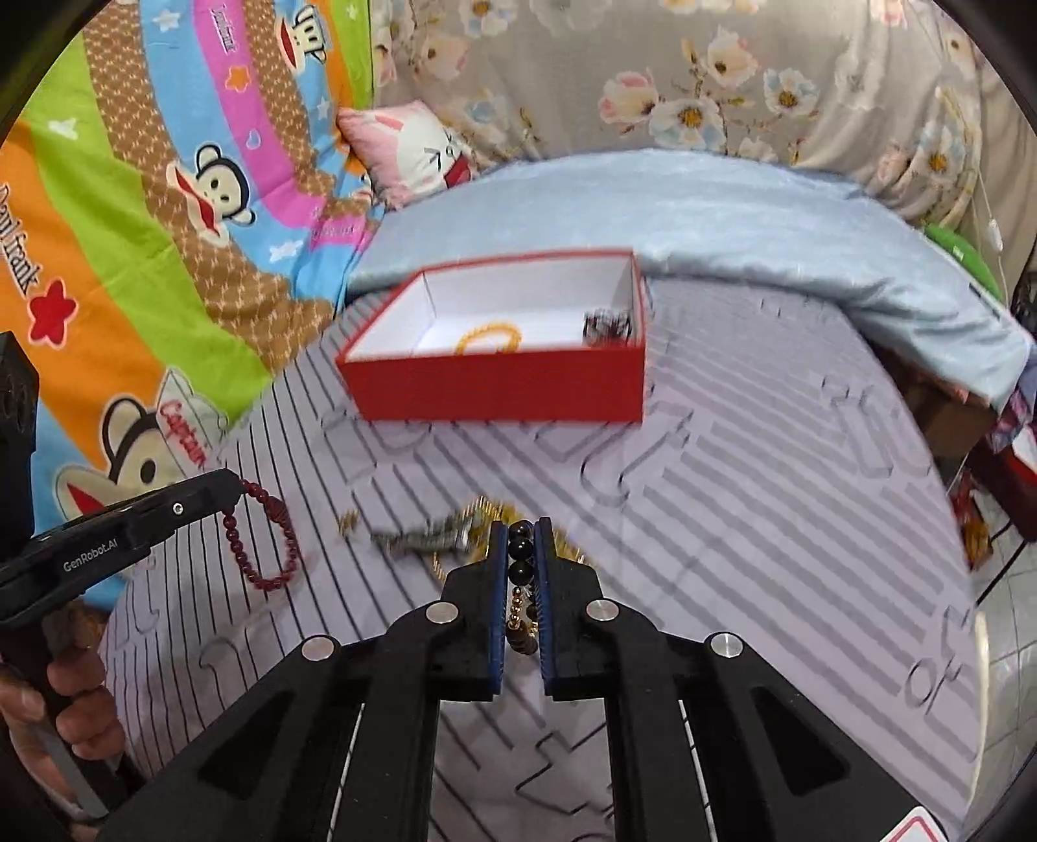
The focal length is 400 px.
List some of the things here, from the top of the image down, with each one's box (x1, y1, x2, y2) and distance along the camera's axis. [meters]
- pink cat pillow: [338, 101, 472, 209], 0.829 m
- red box: [336, 250, 646, 423], 0.383 m
- yellow bracelet: [454, 322, 522, 355], 0.380 m

